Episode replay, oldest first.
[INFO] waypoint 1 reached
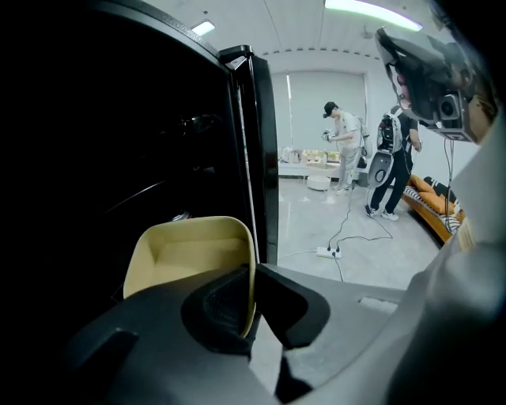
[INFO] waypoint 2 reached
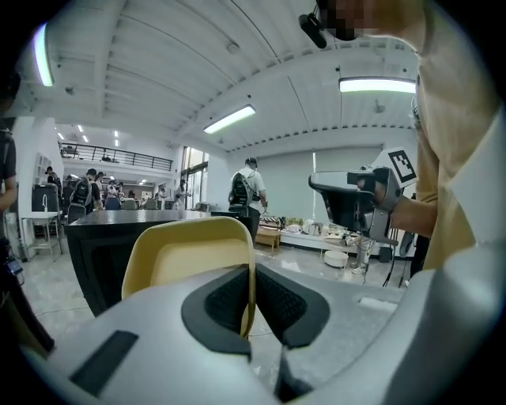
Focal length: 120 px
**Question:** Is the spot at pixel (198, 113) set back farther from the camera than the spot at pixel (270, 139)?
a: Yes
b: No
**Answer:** b: No

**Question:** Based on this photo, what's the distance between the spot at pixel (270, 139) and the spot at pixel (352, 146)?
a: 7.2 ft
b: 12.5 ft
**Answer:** a: 7.2 ft

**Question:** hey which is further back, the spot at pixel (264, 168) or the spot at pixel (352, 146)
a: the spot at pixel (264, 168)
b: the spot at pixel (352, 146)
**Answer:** a: the spot at pixel (264, 168)

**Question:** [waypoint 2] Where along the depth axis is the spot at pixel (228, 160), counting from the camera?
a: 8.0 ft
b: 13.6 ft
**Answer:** b: 13.6 ft

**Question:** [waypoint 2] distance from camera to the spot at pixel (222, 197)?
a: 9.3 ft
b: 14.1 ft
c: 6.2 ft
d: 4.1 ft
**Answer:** b: 14.1 ft

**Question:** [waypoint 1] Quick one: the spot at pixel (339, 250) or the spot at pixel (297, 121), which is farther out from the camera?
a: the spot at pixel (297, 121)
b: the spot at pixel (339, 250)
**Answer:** a: the spot at pixel (297, 121)

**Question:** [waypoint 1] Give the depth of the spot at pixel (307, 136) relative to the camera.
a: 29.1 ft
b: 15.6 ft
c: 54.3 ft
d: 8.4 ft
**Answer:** d: 8.4 ft

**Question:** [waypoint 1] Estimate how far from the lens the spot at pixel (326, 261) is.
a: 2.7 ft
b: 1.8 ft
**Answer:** a: 2.7 ft

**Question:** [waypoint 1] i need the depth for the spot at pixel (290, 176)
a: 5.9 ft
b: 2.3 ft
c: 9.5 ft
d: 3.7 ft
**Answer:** c: 9.5 ft

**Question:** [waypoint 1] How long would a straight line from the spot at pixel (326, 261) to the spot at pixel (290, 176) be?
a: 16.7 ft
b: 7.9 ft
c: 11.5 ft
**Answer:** b: 7.9 ft

